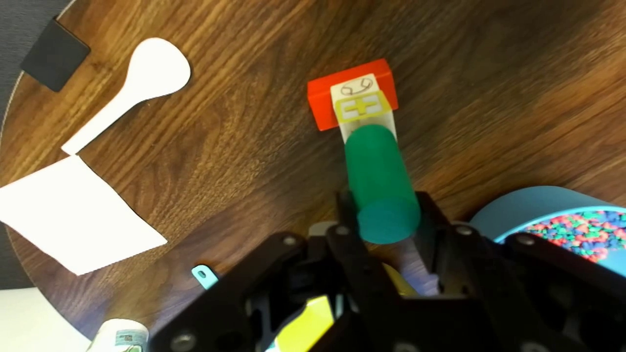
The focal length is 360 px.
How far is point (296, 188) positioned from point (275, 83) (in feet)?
0.344

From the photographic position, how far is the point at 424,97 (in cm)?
28.3

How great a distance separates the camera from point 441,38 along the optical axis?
0.840 ft

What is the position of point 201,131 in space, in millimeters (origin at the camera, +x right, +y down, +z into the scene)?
(-94, -38, 296)

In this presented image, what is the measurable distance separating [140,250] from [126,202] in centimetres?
6.7

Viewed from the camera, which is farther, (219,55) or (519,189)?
(519,189)

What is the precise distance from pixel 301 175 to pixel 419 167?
0.107 metres

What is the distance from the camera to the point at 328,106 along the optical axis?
253mm

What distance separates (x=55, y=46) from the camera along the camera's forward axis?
0.250 m

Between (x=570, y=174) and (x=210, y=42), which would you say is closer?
(x=210, y=42)

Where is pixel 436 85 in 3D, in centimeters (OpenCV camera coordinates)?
(9.4, -7.2, 27.7)

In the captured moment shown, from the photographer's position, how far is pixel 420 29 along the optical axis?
0.824 ft

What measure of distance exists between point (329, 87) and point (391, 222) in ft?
0.417

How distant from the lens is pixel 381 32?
252 mm

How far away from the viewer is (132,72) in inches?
10.05

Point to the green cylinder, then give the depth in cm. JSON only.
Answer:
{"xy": [377, 168], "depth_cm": 16.4}

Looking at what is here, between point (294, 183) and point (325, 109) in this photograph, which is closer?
point (325, 109)

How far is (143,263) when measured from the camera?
397mm
